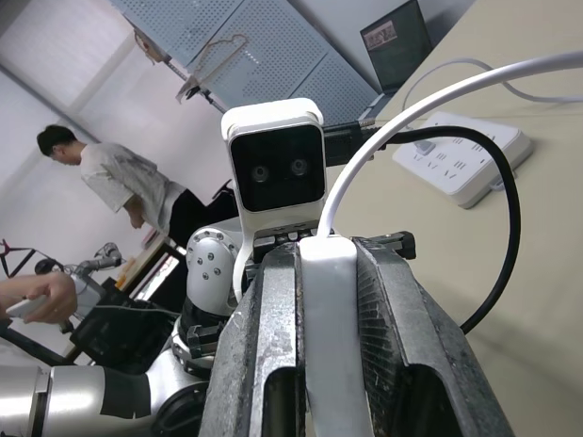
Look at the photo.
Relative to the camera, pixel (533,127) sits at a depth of 36.3 cm.
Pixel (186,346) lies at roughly 29.2 cm from the camera.
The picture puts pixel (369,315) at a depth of 7.7 cm.
